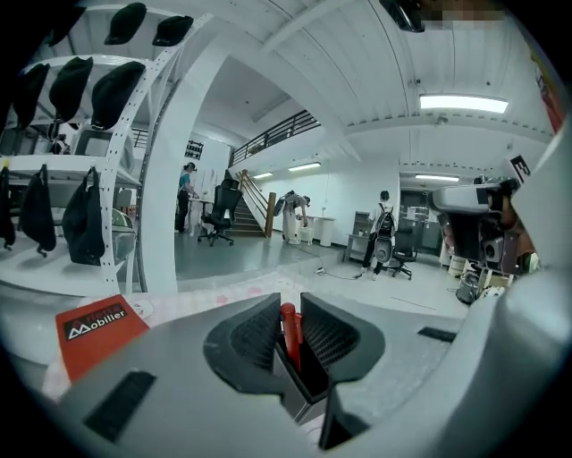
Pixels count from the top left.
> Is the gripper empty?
No, it is holding something red.
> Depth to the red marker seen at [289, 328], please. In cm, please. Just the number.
9
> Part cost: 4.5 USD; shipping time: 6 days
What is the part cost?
The part cost is 4.5 USD.
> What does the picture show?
A wide-angle view from a gripper holding a small red object, in a bright white workshop with shelves, office chairs, a staircase and a few people.
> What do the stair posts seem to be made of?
Wood, by the look of them.
